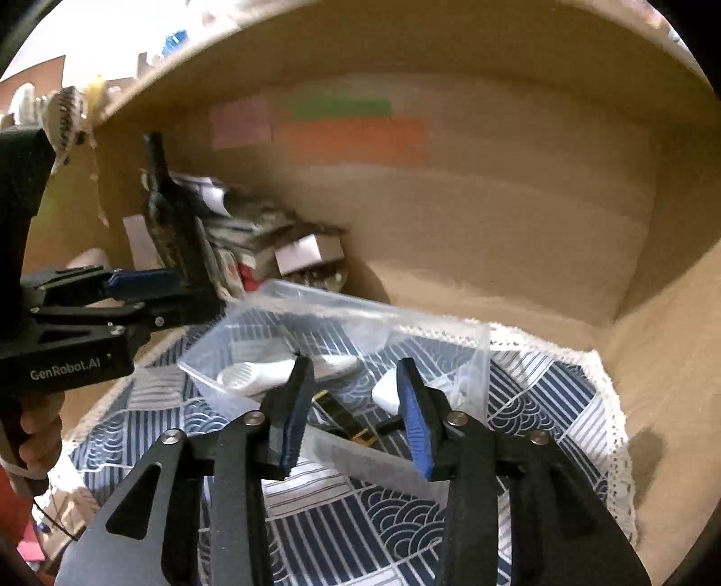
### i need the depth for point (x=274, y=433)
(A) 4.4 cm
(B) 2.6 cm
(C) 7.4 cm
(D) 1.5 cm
(C) 7.4 cm

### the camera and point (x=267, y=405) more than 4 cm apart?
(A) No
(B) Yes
(B) Yes

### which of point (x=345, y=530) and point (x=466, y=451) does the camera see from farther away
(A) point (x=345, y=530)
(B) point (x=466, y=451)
(A) point (x=345, y=530)

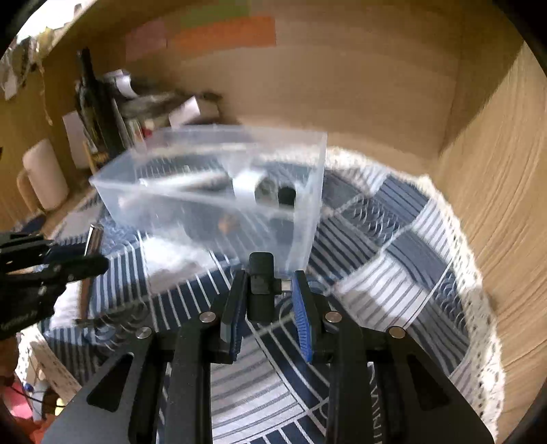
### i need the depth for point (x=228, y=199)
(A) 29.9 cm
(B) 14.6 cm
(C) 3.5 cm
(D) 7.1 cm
(B) 14.6 cm

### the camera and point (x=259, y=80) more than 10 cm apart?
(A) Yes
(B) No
(A) Yes

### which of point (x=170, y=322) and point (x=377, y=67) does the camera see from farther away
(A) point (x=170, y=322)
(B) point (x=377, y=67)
(B) point (x=377, y=67)

